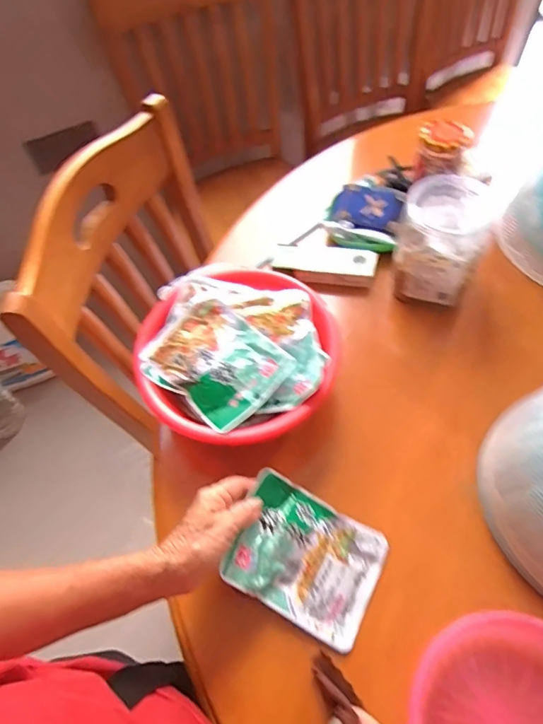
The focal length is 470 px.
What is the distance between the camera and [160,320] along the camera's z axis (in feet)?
1.879

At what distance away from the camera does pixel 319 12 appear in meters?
1.176

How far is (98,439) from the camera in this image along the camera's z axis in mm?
1529

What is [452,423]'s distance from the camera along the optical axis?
554 mm

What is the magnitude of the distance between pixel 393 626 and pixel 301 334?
1.004ft

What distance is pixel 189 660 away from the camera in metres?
0.449

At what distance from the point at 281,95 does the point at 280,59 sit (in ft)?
0.282

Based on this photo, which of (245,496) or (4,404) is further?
(4,404)

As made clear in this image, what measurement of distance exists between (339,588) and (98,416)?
4.057 ft

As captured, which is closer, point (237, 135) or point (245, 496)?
point (245, 496)

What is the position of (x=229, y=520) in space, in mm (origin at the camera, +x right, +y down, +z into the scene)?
(-38, 143, 427)

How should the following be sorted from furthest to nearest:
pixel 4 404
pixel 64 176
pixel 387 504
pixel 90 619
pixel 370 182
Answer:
1. pixel 4 404
2. pixel 370 182
3. pixel 64 176
4. pixel 387 504
5. pixel 90 619

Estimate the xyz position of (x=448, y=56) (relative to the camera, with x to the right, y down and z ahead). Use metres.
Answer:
(0.531, -0.916, 1.423)

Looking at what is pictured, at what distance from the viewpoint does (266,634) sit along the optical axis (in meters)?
0.457

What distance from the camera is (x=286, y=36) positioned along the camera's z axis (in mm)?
1191

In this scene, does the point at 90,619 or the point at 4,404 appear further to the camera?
the point at 4,404

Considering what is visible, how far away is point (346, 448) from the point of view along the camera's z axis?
0.541 metres

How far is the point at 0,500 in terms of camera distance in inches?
56.25

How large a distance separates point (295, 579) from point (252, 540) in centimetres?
5.7

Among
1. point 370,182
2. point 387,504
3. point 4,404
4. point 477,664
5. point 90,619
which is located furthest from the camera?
point 4,404

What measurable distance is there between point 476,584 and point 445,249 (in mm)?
363

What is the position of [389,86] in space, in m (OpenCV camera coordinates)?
(0.356, -0.829, 1.429)

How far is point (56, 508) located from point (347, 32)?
1.599 meters
